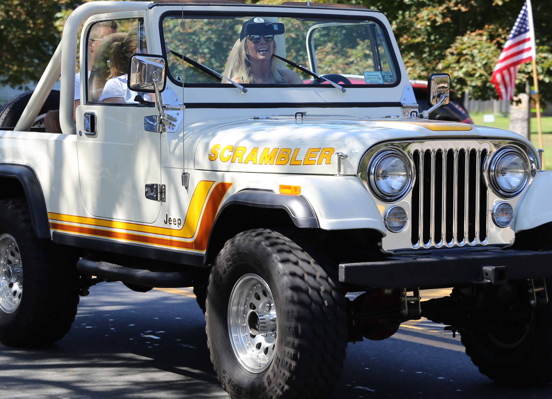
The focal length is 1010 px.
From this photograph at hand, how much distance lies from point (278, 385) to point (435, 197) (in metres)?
1.28

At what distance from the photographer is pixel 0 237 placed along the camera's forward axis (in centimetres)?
725

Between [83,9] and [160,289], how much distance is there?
150 inches

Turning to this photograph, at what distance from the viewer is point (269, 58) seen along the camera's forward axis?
259 inches

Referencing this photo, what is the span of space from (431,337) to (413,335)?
0.44ft

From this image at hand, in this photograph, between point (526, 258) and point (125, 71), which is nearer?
point (526, 258)

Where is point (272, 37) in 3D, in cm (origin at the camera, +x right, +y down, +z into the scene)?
(-2, -107, 667)

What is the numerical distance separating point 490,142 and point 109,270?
2.49 m

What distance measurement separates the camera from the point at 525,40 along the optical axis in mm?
18076

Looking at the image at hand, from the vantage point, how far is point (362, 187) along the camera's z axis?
503 centimetres

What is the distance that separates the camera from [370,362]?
6638 mm

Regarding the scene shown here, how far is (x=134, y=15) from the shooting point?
6419 mm

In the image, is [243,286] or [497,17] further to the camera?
[497,17]

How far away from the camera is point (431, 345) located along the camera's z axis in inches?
280

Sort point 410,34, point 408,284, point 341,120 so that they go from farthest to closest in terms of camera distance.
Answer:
point 410,34 → point 341,120 → point 408,284

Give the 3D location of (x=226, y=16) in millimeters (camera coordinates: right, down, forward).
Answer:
(-322, -1180, 6549)

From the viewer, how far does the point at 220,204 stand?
552cm

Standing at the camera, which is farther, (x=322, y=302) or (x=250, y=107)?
(x=250, y=107)

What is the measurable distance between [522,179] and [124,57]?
2.66 meters

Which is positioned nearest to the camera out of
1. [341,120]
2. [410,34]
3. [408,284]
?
[408,284]

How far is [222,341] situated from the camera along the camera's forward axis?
548cm

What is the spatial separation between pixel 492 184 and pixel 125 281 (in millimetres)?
2320

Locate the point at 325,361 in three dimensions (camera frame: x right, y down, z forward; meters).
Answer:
(0.24, 0.79, 4.95)
